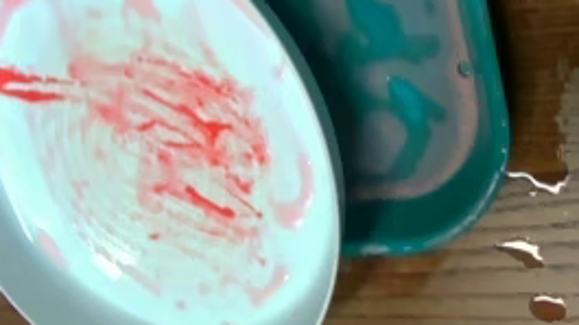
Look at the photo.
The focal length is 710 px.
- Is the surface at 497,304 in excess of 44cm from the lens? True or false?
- False
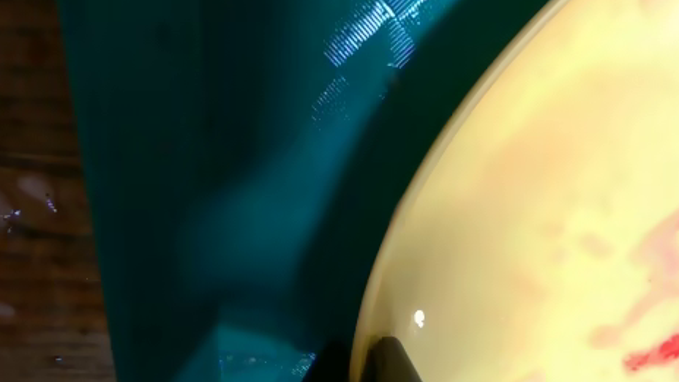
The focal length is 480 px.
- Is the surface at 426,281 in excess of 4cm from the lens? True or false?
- True
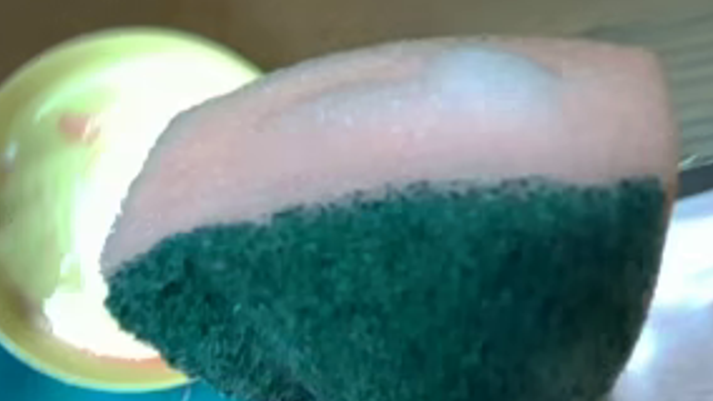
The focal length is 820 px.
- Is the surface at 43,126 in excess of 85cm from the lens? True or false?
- False
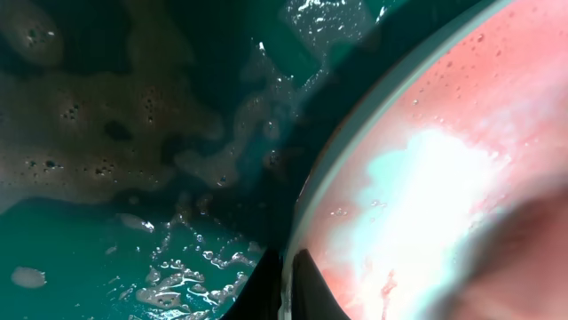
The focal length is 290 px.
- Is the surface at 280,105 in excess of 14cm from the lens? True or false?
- False
